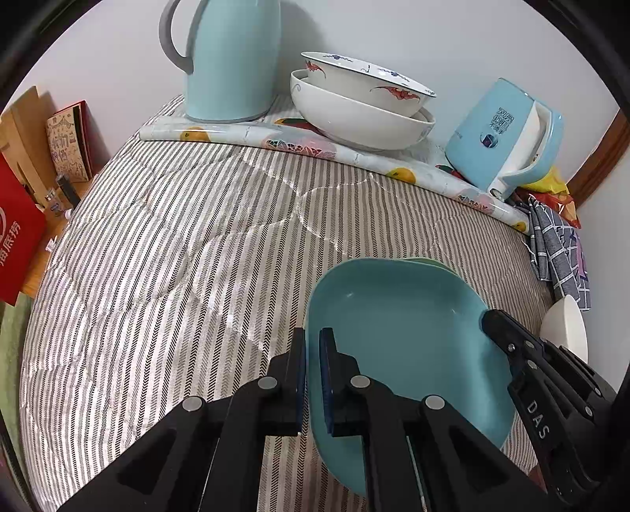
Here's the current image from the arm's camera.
[request] Determine the additional camera distance of the spot at [363, 118] over the spot at [234, 454].
(A) 15.7 cm
(B) 32.8 cm
[reply] (A) 15.7 cm
[request] depth of the spot at [462, 254]
(A) 10.5 cm
(B) 23.7 cm
(C) 7.0 cm
(D) 15.8 cm
[reply] (B) 23.7 cm
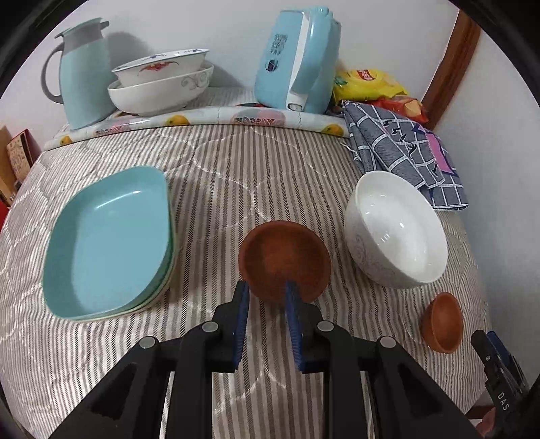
[request] Determine the additional camera distance of the spot at [151, 234] over the spot at [305, 402].
(A) 4.2 cm
(B) 6.0 cm
(C) 8.5 cm
[reply] (A) 4.2 cm
[request] depth of the spot at [345, 302]
(A) 12.2 cm
(B) 17.5 cm
(C) 25.3 cm
(D) 8.4 cm
[reply] (B) 17.5 cm
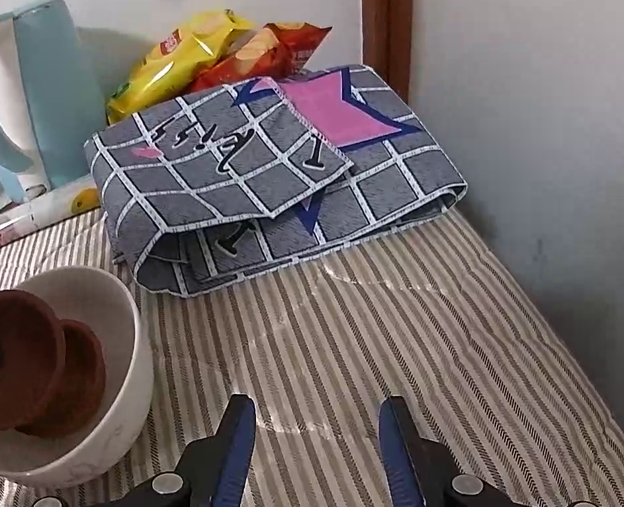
[request] Determine the additional camera distance of the spot at [65, 259] over the spot at [540, 420].
(A) 11.5 cm
(B) 6.9 cm
[reply] (A) 11.5 cm
[request] depth of the spot at [159, 276]
(A) 90.5 cm
(B) 47.8 cm
(C) 13.3 cm
(D) 25.2 cm
[reply] (D) 25.2 cm
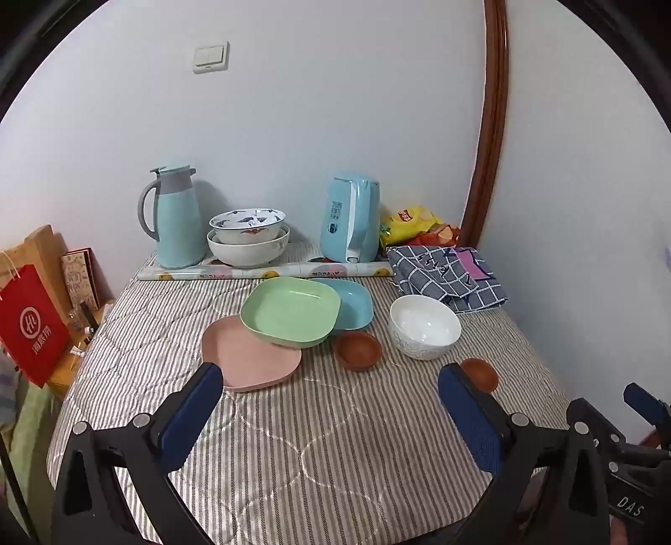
[request] depth of the spot at [417, 155]
(A) 63.8 cm
(B) 34.7 cm
[reply] (A) 63.8 cm
